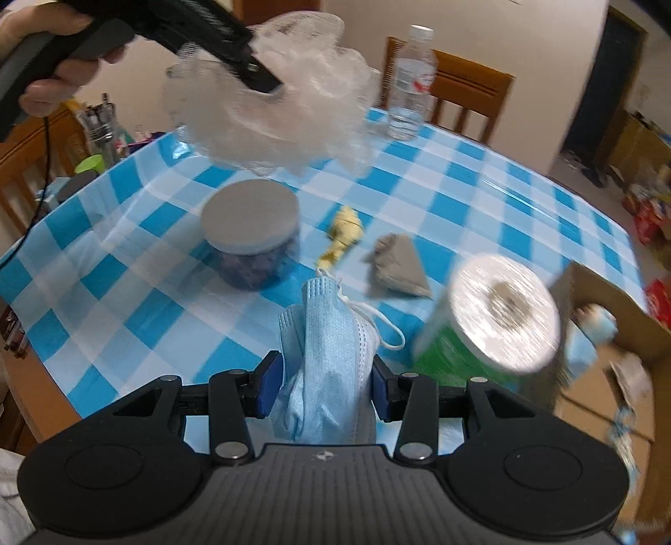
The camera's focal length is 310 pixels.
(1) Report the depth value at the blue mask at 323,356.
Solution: 5.2 inches
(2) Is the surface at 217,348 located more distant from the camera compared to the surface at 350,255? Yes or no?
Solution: no
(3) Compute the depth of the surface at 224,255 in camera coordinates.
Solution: 10.8 inches
